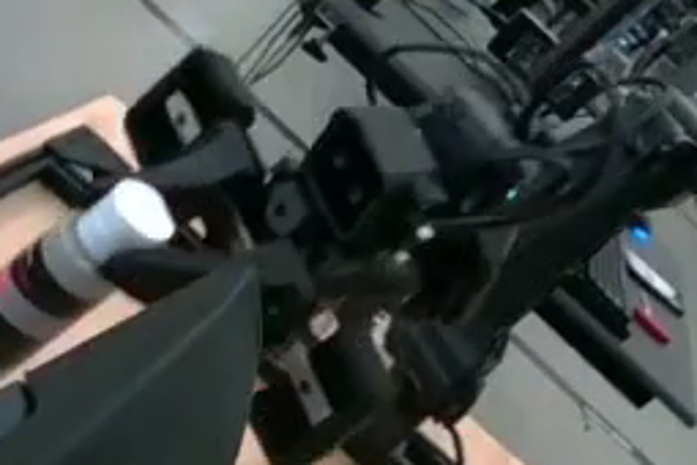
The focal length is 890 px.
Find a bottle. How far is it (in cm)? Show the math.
Pixel: (39, 294)
Opposite edges: (28, 250), (80, 317)
Apparent size = sqrt((80 - 28)^2 + (317 - 250)^2) = 85 px
Physical size ≈ 3.0 cm
Depth = focal length * physical size / apparent size = 890 * 3.0 / 85 = 31.4 cm
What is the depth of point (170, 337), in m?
0.084
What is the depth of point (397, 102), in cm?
119.2
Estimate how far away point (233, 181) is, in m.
0.379
